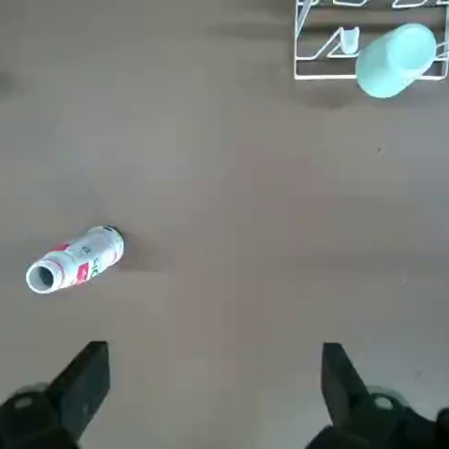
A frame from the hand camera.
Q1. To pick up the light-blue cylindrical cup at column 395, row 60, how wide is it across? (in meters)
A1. Around 0.062 m, I'd say.

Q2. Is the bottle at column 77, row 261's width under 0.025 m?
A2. No.

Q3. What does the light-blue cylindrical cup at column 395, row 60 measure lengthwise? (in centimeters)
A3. Looks like 10.3 cm.

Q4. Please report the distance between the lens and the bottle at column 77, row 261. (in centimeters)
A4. It's about 45.2 cm away.

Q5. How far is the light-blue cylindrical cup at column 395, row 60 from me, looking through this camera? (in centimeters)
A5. Depth: 40.0 cm.

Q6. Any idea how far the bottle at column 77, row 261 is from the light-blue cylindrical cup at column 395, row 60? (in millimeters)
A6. It's about 442 mm.

